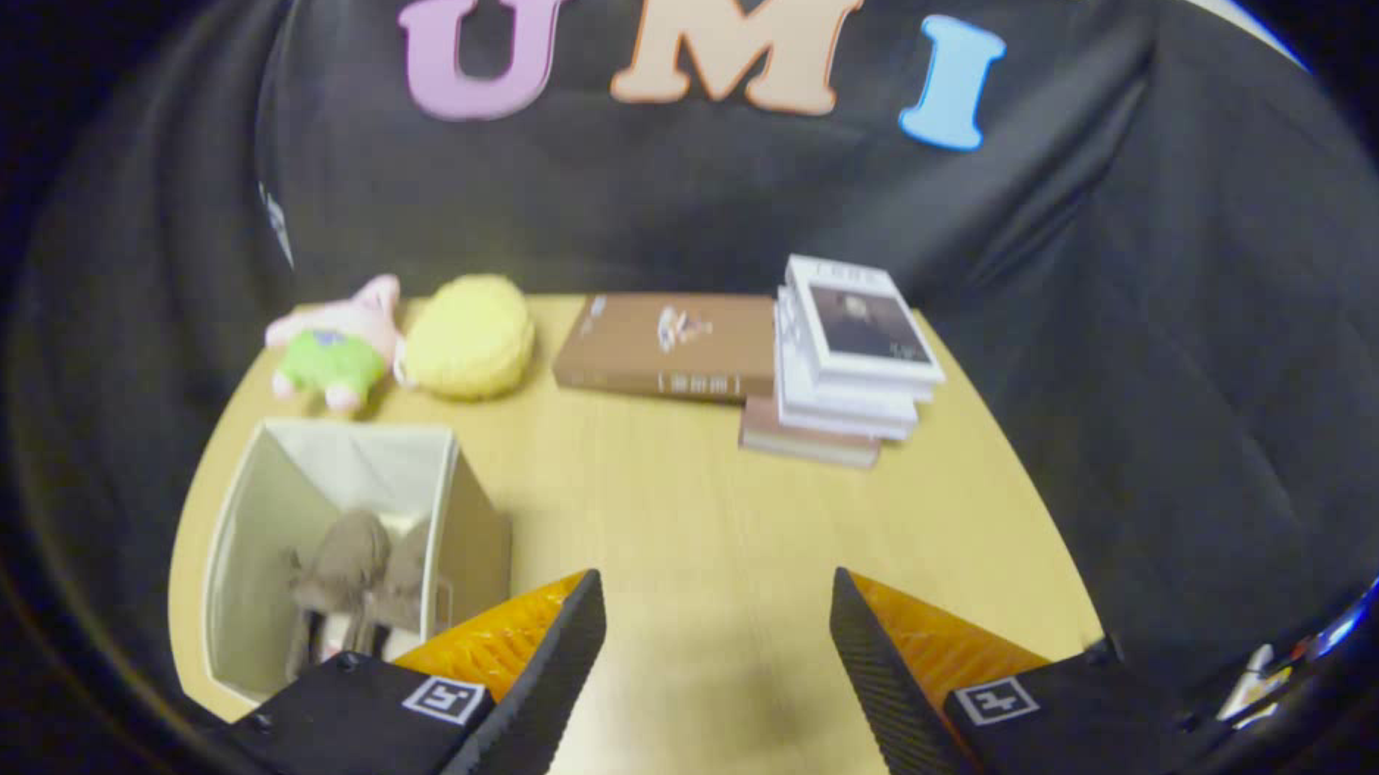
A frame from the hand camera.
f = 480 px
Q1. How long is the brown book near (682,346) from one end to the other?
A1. 26.2 cm

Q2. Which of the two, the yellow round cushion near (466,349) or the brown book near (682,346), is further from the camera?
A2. the brown book

